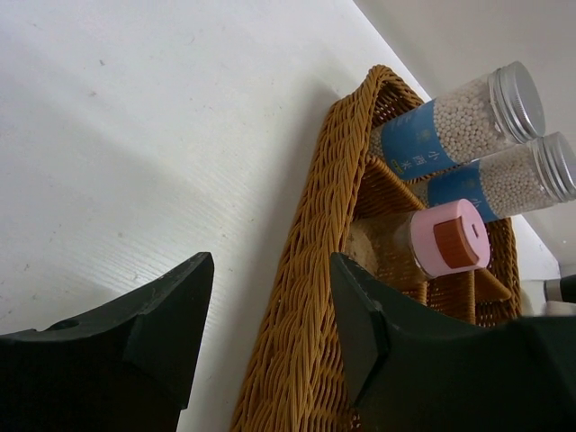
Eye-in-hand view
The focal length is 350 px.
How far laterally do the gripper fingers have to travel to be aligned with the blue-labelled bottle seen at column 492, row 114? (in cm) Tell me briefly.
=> Roughly 15.4 cm to the right.
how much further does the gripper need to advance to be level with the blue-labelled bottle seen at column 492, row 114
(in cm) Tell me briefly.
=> Around 13.2 cm to go.
